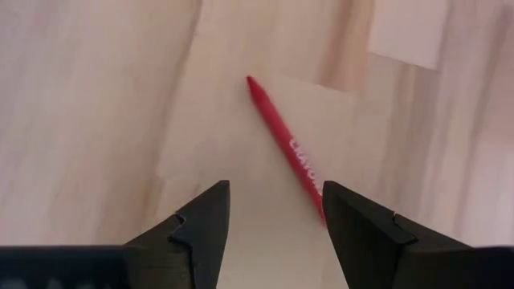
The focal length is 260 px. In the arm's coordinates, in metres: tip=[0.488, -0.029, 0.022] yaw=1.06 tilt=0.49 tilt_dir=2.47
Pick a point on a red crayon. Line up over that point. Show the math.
Red crayon: at (287, 146)
Where the gripper would land: (272, 187)
Error right in the picture: about 0.008 m
Error up in the picture: about 0.021 m
Picture right, in the arm's axes = (cos(yaw), sin(yaw)) = (cos(1.06), sin(1.06)) = (0.489, 0.872)
Picture up, in the arm's axes = (-sin(yaw), cos(yaw)) = (-0.872, 0.489)
Move = error right * picture right + error up * picture up = 0.008 * (0.489, 0.872) + 0.021 * (-0.872, 0.489) = (-0.014, 0.017) m
New position = tip + move = (0.488, -0.029) + (-0.014, 0.017) = (0.474, -0.012) m
Length of the move = sqrt((-0.014)^2 + 0.017^2) = 0.022 m
Lined up before moving (within 0.02 m)? 0.022 >= 0.02, so no
